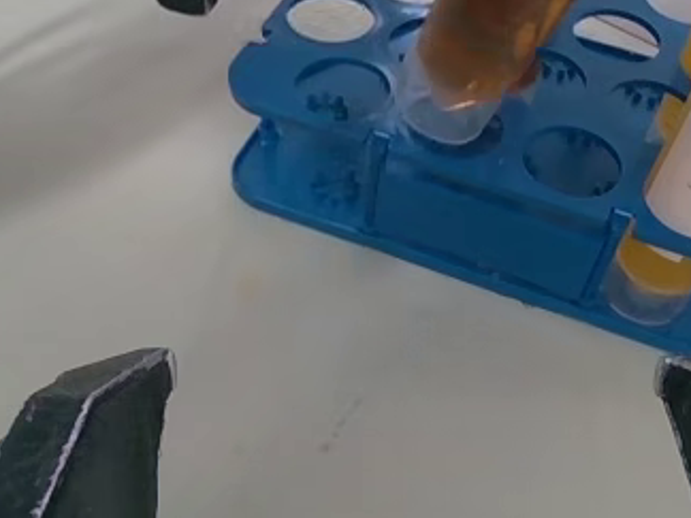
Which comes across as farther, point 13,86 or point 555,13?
point 13,86

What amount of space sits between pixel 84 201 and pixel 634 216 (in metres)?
0.17

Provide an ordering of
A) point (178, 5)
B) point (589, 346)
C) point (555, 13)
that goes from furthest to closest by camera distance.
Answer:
point (589, 346), point (555, 13), point (178, 5)

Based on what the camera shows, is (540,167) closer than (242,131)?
Yes

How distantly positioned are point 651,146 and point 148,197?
16.0cm

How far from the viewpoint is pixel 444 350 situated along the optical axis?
25.4cm

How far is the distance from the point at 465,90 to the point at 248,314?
0.09 metres

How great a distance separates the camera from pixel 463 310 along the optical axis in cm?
26.4

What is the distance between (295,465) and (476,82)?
11.3cm

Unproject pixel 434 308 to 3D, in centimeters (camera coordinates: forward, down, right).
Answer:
(26.4, 1.6, 2.8)

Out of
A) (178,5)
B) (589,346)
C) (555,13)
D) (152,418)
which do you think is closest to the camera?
(152,418)

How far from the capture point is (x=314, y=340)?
25.2cm

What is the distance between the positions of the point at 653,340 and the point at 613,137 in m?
0.06

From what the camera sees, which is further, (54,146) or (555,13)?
(54,146)

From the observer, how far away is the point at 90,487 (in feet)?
0.23

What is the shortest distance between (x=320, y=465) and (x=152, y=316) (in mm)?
69

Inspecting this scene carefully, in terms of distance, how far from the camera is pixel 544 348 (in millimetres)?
258

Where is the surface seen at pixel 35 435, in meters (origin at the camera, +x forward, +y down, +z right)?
(0.071, 0.015, -0.026)

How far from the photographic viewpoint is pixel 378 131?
0.24 metres

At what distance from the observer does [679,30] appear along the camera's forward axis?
28.0 centimetres

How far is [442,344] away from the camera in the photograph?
255 millimetres

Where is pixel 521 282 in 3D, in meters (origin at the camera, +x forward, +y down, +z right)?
(0.263, 0.008, 0.055)

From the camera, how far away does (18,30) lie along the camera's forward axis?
0.33 metres
